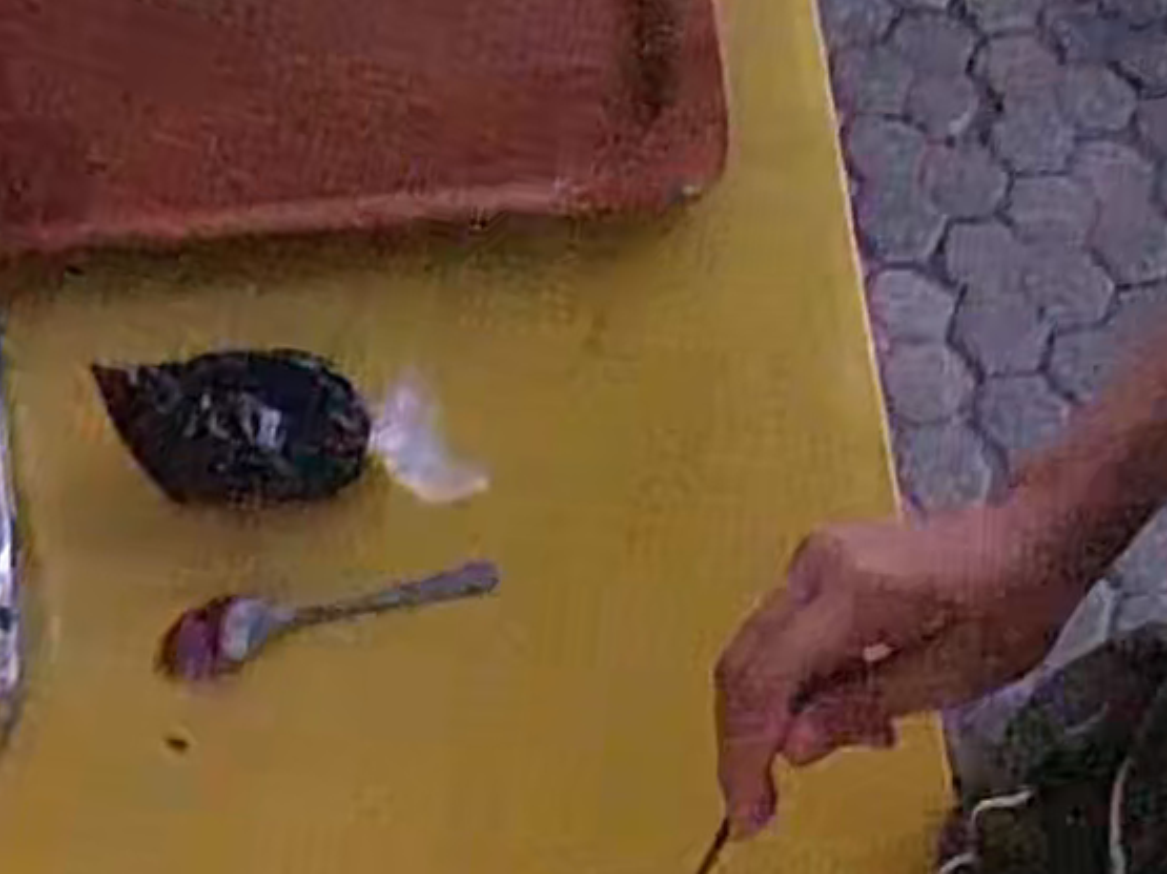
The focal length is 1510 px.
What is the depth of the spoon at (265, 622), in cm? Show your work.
Edge pixels: (155, 663), (488, 560)
Real span parallel to the image plane: about 14.5 cm
Span in the image = sqrt((488 - 155)^2 + (663 - 560)^2) = 349 px
Distance = focal length * real span / span in the image = 1510 * 14.5 / 349 = 62.7 cm
